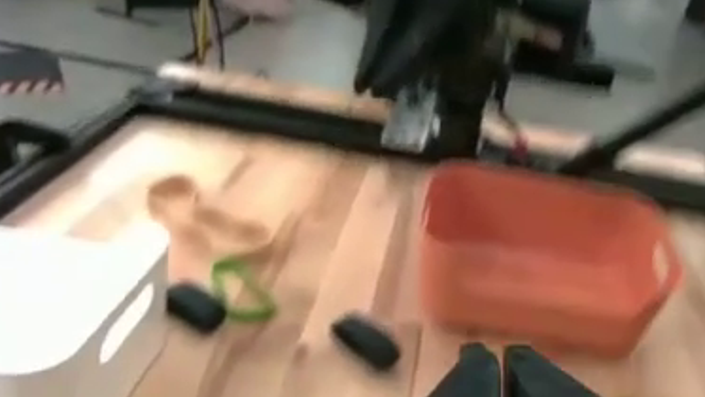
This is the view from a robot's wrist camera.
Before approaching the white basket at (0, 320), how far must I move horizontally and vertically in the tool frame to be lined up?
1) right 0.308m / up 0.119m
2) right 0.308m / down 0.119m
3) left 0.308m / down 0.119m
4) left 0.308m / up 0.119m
3)
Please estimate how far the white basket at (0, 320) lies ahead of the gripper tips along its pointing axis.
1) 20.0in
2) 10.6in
2)
